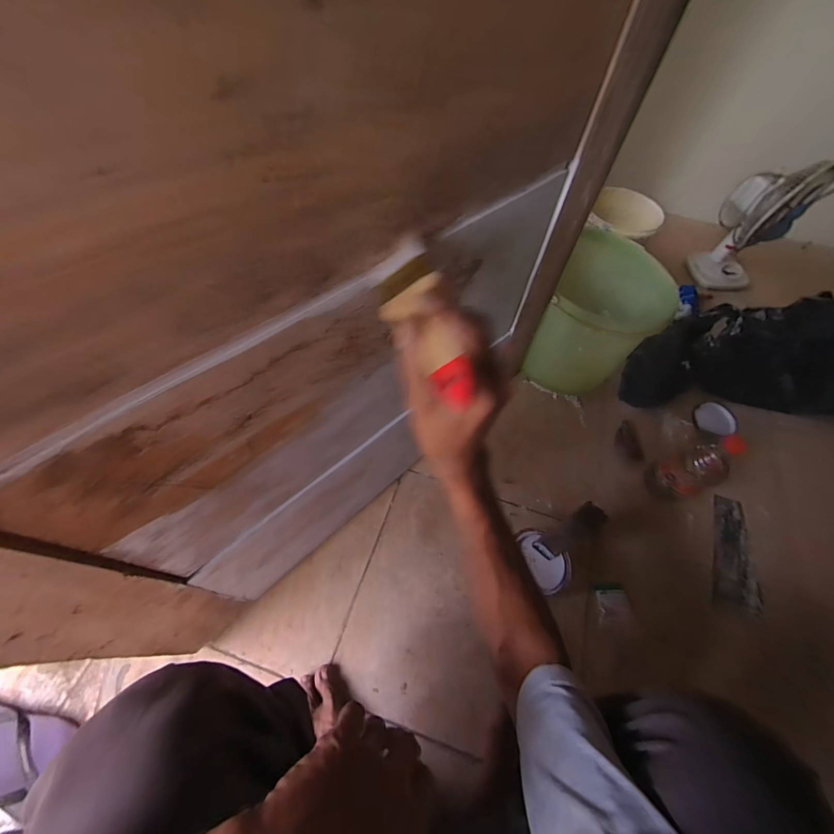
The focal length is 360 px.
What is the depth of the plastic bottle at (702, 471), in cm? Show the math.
Endpoints: (648, 490), (747, 447)
Actual span ≈ 20.5 cm
Apparent span = √((747 − 648)² + (490 − 447)²) = 108 px
Depth = focal length × actual span / apparent span = 360 × 20.5 / 108 = 68.3 cm
